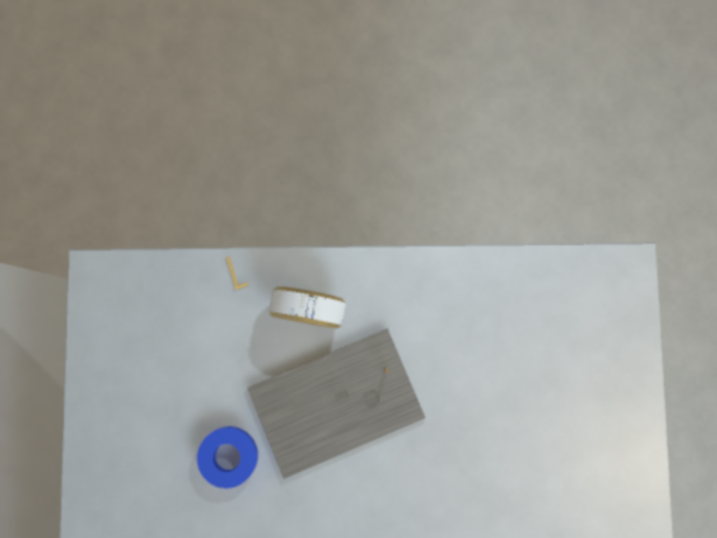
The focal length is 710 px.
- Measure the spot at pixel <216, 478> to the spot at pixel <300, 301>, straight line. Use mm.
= 233
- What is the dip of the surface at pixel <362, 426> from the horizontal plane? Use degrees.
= 0
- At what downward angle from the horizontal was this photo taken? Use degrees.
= 84
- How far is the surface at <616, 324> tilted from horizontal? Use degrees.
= 0
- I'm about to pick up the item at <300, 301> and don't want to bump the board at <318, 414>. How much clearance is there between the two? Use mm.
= 28
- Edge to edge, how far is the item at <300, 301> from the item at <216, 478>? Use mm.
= 137
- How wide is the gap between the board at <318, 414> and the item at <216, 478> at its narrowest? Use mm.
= 16
